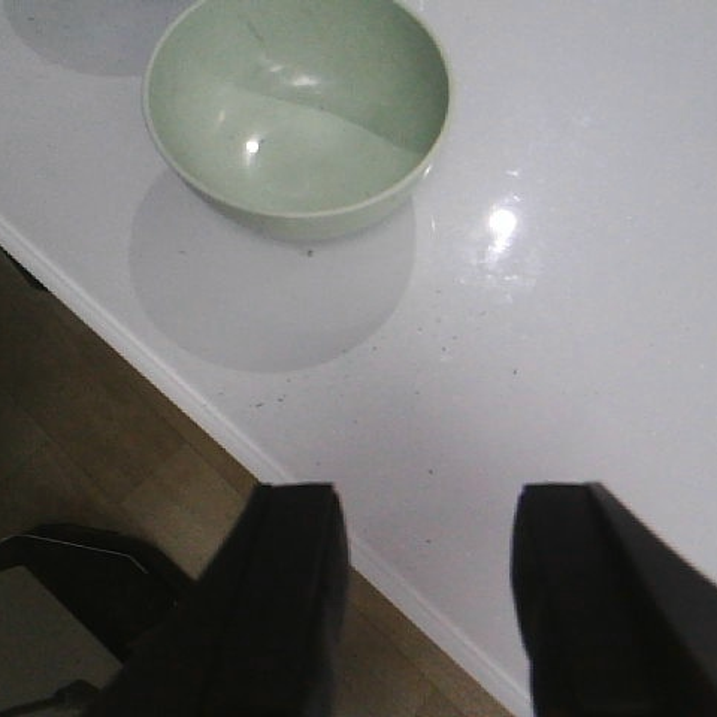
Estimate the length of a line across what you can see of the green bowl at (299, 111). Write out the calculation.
Physical span ~ 12.6 cm
Opposite edges: (147, 119), (445, 119)
Span in pixels = 445 - 147 = 298 px
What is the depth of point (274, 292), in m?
0.347
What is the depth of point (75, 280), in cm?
34.2
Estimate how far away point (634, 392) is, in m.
0.341
